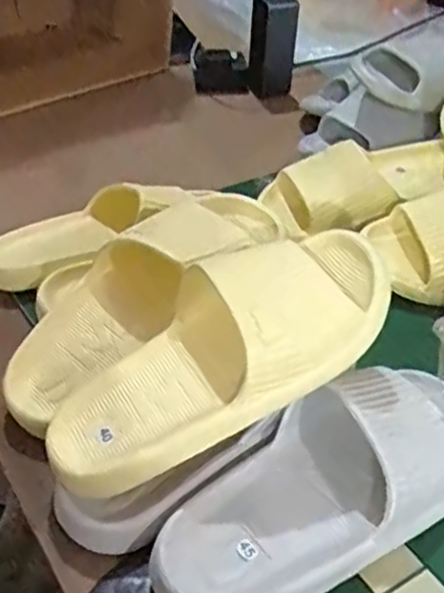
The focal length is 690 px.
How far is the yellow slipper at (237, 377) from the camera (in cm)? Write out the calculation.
Edges: (45, 444), (378, 257)
Actual span parallel to the image plane ≈ 24.6 cm
Apparent span = √((378 - 45)² + (444 - 257)²) = 382 px
Distance = focal length × actual span / apparent span = 690 × 24.6 / 382 = 44.4 cm
